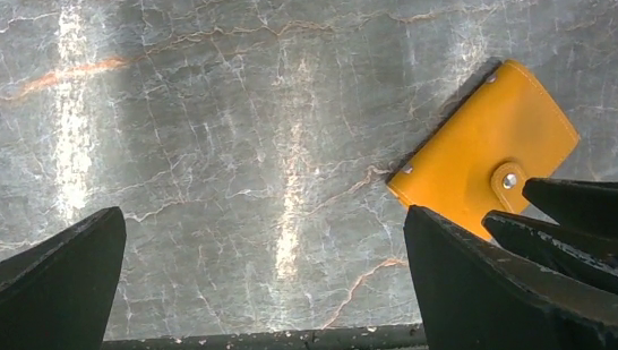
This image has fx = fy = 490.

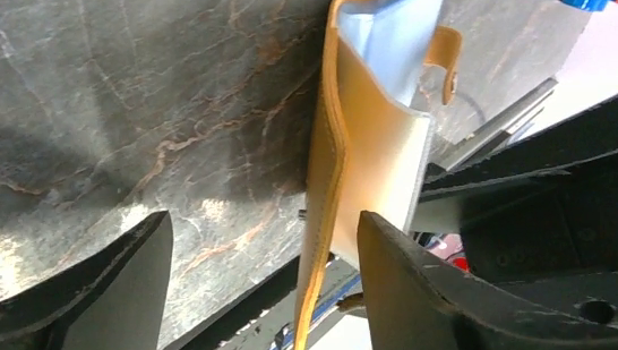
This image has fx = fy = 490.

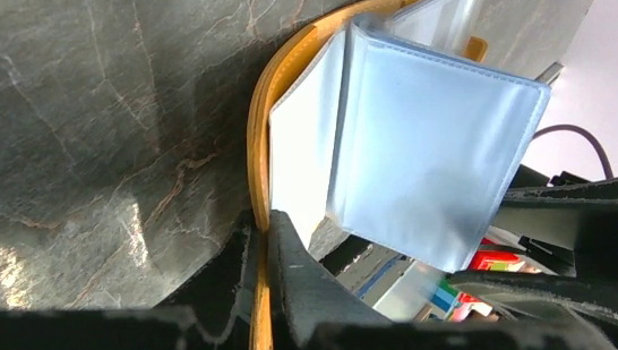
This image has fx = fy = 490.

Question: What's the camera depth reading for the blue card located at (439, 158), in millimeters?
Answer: Approximately 164 mm

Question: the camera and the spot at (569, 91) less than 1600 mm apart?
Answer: Yes

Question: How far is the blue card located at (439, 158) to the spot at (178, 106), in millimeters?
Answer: Approximately 88 mm

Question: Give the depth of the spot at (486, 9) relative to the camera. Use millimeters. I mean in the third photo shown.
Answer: Approximately 283 mm

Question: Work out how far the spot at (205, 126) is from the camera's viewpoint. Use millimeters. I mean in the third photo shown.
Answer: Approximately 131 mm

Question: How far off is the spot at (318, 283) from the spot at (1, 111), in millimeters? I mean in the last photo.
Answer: Approximately 64 mm

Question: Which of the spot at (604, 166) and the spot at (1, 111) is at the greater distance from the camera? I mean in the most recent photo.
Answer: The spot at (604, 166)

